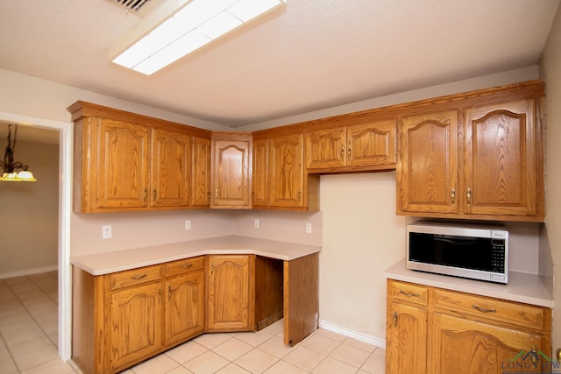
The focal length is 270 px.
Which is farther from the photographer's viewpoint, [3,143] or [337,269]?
[3,143]

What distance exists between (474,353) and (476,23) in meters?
1.92

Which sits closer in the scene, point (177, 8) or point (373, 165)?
point (177, 8)

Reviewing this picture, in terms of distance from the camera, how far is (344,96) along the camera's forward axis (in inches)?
103

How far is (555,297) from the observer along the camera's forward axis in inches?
57.0

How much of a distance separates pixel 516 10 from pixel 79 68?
279 centimetres

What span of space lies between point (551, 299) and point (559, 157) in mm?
793

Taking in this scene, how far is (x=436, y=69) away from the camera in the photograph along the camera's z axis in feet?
6.69

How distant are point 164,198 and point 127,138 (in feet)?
2.14

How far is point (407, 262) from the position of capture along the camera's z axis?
2.10 metres

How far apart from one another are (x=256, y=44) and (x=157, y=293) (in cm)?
216

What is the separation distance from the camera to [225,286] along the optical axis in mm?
2816

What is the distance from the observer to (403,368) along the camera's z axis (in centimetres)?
193

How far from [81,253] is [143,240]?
559 mm

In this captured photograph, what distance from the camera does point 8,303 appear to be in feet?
11.6

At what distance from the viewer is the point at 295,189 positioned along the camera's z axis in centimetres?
286

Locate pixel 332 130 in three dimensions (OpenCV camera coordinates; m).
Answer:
(0.49, -0.53, 2.59)

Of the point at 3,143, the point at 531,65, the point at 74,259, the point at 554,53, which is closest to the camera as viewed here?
the point at 554,53

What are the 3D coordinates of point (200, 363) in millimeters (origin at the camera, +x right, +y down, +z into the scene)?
(-681, 1496, 2334)

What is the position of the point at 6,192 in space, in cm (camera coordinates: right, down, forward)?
(-463, 9, 464)

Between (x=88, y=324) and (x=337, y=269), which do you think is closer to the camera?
(x=88, y=324)

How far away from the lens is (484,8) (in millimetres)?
1361

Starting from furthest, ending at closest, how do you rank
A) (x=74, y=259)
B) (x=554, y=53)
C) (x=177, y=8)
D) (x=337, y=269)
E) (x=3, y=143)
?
(x=3, y=143)
(x=337, y=269)
(x=74, y=259)
(x=554, y=53)
(x=177, y=8)
